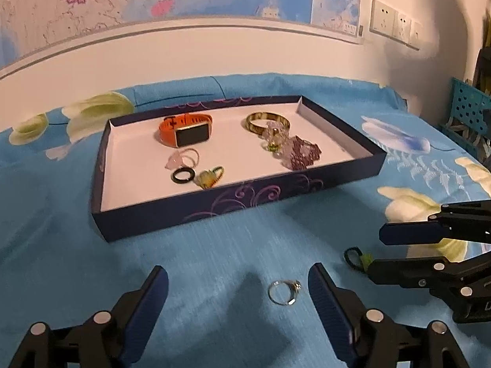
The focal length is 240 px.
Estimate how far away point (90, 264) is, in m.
0.15
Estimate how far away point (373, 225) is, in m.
0.20
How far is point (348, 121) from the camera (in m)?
0.37
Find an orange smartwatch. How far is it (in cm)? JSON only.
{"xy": [186, 129], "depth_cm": 26.2}
